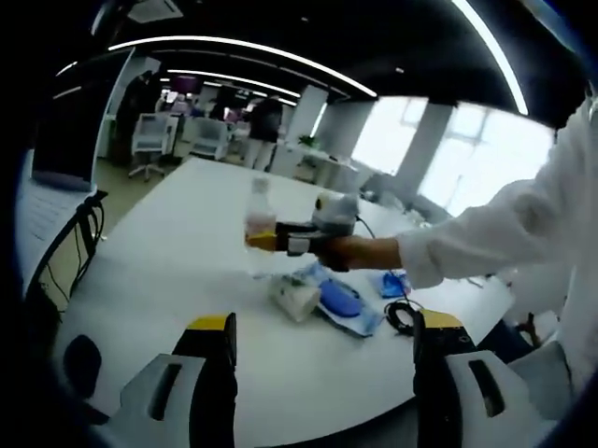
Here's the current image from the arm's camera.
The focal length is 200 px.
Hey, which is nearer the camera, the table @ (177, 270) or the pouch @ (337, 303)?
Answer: the table
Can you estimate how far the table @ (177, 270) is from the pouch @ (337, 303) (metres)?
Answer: 0.33 meters
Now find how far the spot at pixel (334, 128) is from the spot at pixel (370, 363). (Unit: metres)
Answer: 6.04 meters
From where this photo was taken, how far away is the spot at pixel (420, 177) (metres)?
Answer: 2.72 meters
